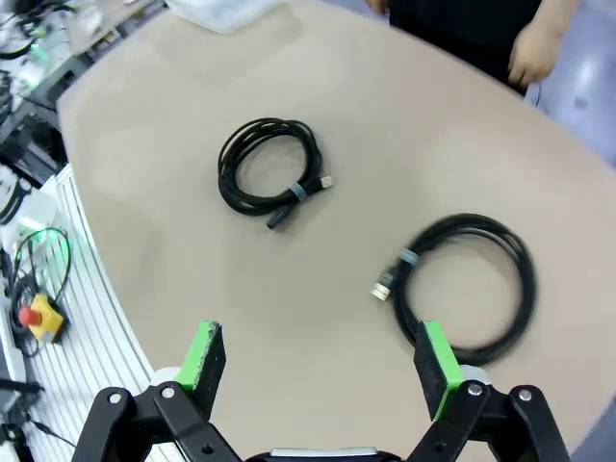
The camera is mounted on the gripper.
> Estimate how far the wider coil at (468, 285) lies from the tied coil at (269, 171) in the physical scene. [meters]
0.275 meters
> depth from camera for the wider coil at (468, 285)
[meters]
0.327 meters
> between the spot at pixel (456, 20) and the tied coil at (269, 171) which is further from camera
the spot at pixel (456, 20)
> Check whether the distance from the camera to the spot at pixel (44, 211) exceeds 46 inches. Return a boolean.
false
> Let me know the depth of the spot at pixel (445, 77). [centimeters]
43.8 centimeters
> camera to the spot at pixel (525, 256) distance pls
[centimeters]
30.3 centimeters
